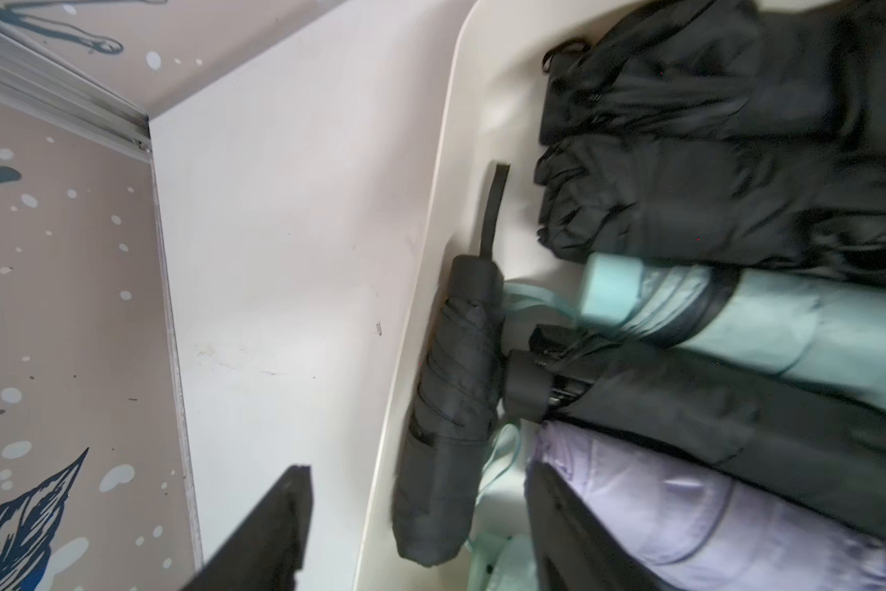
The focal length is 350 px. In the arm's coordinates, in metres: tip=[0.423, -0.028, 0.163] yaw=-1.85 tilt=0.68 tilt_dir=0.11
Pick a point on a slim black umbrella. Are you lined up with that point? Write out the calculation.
Slim black umbrella: pixel (452, 402)
Where the gripper would land, going straight down: (471, 410)
Offset right in the picture ≈ -0.009 m
Offset up in the picture ≈ 0.004 m
Picture right, in the arm's axes = (cos(yaw), sin(yaw)) = (cos(-1.85), sin(-1.85)) = (-0.276, -0.961)
Picture up, in the arm's axes = (-sin(yaw), cos(yaw)) = (0.961, -0.276)
Move = offset right × picture right + offset up × picture up = -0.009 × (-0.276, -0.961) + 0.004 × (0.961, -0.276) = (0.006, 0.008) m
Target = tip + move = (0.423, -0.028) + (0.006, 0.008) = (0.429, -0.020) m
Length of the move = √(0.006² + 0.008²) = 0.010 m
Lined up (within 0.02 m)? 0.010 < 0.02, so yes
